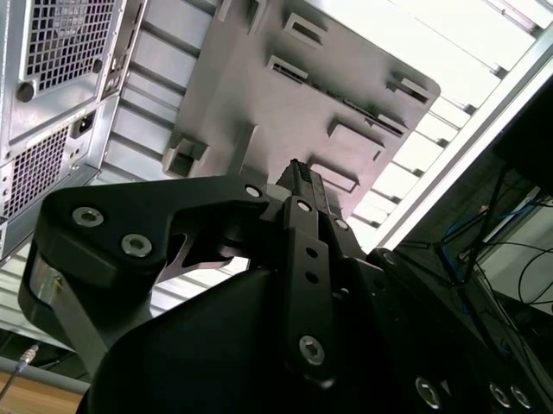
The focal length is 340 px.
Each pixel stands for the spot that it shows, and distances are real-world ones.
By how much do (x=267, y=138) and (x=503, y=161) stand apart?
3.930 ft

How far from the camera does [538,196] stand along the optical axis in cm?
106.9

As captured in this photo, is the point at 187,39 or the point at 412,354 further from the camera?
the point at 187,39

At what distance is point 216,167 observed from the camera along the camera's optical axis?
0.372m

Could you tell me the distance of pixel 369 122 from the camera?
32.3cm

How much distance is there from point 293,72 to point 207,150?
122 mm

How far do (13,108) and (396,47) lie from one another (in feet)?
0.967

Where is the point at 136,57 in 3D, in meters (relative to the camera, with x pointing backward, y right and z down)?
(-0.322, -0.132, -0.140)

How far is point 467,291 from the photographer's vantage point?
1.112 metres

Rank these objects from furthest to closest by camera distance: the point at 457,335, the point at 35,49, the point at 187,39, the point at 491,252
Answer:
the point at 491,252 > the point at 187,39 > the point at 35,49 > the point at 457,335

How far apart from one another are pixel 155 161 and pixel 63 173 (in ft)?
0.296

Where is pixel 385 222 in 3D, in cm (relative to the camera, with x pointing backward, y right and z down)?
(-41.1, 13.2, 2.2)

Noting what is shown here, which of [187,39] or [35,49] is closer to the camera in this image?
[35,49]

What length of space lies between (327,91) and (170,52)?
15.1cm

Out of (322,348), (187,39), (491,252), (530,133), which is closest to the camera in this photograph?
(322,348)

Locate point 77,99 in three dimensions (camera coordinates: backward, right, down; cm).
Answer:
(-25.2, -14.8, -7.9)

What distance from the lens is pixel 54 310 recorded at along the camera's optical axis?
7.8 cm

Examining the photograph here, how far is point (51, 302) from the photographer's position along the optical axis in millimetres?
78

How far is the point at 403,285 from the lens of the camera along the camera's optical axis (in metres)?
0.105

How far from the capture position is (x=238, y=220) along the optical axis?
111 mm

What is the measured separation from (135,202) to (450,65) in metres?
0.328

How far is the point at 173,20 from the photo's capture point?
30.4cm

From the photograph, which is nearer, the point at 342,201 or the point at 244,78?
the point at 244,78
